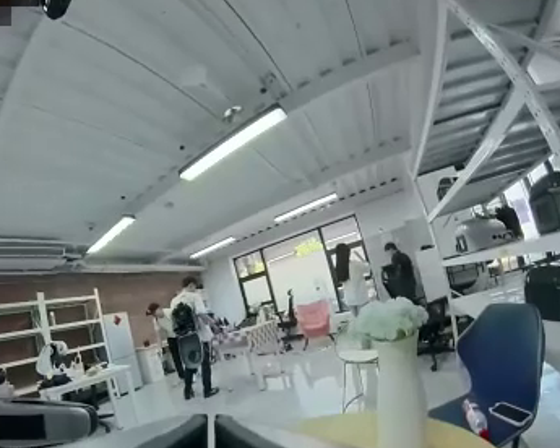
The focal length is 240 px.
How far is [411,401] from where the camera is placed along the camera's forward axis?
0.327 metres

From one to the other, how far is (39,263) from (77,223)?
121.9 centimetres

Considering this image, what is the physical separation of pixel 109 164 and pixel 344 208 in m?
4.539

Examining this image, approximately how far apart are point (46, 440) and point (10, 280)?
5.019 m

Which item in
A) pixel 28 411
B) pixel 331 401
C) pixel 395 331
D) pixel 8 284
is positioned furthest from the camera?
pixel 8 284

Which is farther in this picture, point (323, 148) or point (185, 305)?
point (323, 148)

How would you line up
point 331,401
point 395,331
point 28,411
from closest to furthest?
point 28,411 < point 395,331 < point 331,401

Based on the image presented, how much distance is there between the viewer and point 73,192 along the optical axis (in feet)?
7.954

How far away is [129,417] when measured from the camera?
196.2 centimetres

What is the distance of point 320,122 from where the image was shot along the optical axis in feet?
10.470

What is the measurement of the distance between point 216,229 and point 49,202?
299.3 centimetres

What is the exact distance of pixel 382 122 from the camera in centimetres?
352.0

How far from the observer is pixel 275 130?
10.038 feet

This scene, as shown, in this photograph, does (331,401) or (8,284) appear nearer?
(331,401)

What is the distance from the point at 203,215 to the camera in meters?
4.485

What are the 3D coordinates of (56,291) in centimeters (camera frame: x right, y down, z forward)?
(-408.7, 100.8, 318.7)

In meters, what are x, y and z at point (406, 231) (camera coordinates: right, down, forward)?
(2.664, 0.055, 5.241)

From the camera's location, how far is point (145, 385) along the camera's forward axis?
3.458 meters

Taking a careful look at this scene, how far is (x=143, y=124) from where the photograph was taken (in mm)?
2146

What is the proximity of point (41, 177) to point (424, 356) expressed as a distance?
4.811m

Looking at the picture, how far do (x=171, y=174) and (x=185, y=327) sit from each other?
1.974 meters

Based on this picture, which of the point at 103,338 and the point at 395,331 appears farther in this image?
the point at 103,338

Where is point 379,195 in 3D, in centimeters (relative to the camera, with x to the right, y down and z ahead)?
(213.1, -65.8, 553.1)
